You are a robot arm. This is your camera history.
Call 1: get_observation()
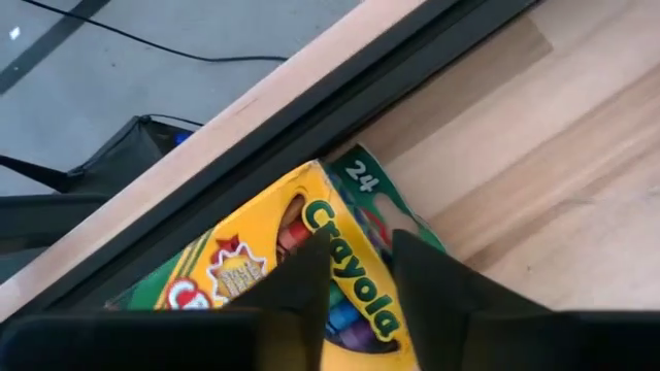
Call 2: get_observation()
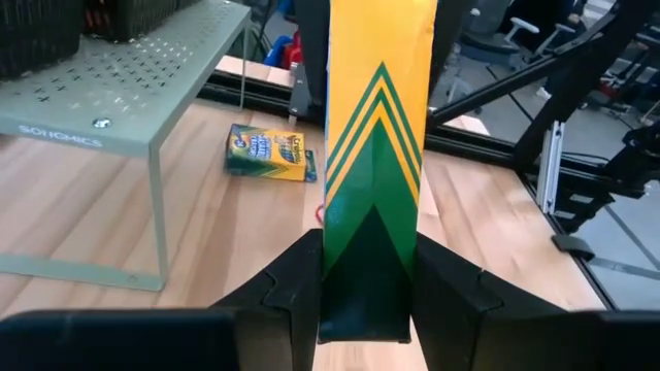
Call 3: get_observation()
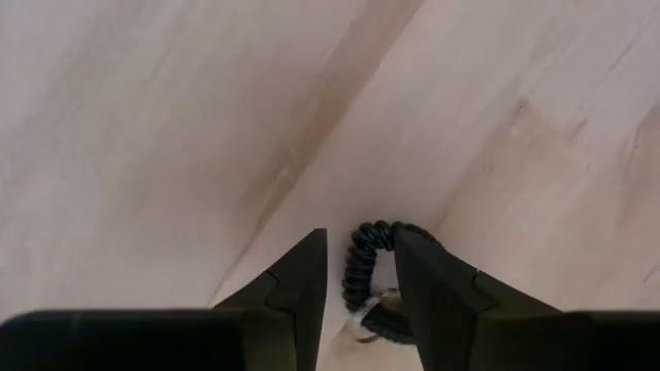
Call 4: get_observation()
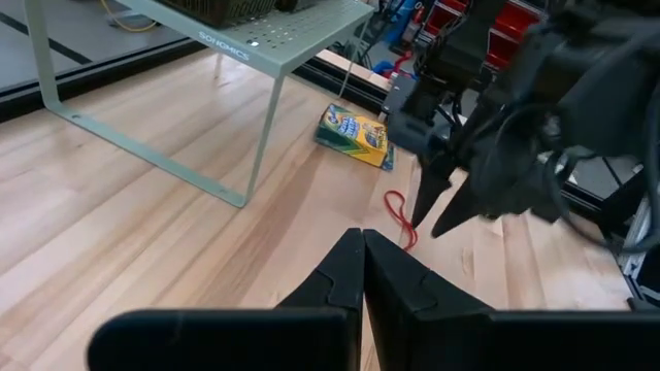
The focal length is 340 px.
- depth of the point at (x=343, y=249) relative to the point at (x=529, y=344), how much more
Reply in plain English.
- The distance from the camera to the point at (x=343, y=249) minus the distance to the point at (x=529, y=344) comes out to 5.2 cm.
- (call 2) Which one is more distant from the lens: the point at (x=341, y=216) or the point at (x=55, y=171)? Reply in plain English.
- Of the point at (x=341, y=216) and the point at (x=55, y=171), the camera is farther from the point at (x=55, y=171).
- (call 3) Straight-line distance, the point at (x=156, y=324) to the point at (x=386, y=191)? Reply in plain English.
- The point at (x=156, y=324) and the point at (x=386, y=191) are 8.5 cm apart.
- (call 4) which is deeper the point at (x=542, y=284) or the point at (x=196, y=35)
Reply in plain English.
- Between the point at (x=542, y=284) and the point at (x=196, y=35), the one lying at greater depth is the point at (x=542, y=284).
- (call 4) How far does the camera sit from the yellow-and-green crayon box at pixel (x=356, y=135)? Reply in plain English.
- The yellow-and-green crayon box at pixel (x=356, y=135) has a depth from the camera of 46.2 cm.
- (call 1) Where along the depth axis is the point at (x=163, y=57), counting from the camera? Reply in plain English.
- The point at (x=163, y=57) sits 96.7 cm from the camera.
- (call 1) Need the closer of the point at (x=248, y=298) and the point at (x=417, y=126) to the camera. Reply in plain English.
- Of the point at (x=248, y=298) and the point at (x=417, y=126), the one in front from the camera's view is the point at (x=248, y=298).
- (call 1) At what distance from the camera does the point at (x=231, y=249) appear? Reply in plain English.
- The picture puts the point at (x=231, y=249) at a depth of 10.8 cm.
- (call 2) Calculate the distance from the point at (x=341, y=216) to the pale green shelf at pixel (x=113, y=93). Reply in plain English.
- The estimated distance from the pale green shelf at pixel (x=113, y=93) to the point at (x=341, y=216) is 20.3 cm.
